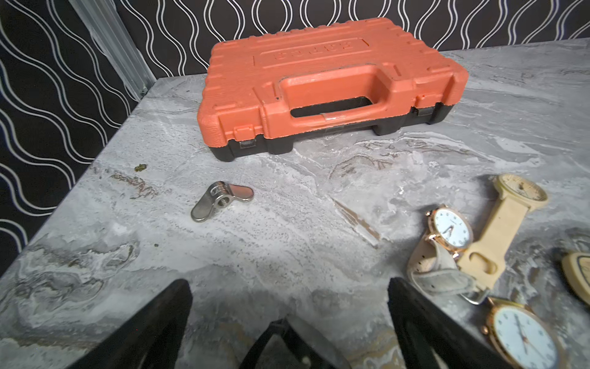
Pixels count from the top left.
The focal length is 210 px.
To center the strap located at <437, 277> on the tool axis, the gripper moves 3.5 inches to the right and 0.8 inches down.
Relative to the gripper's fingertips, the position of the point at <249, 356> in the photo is lower.
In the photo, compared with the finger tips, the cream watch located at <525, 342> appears lower.
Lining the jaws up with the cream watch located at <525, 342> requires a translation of 5.2 inches to the right and 1.7 inches down.
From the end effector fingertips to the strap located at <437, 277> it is 3.7 inches.
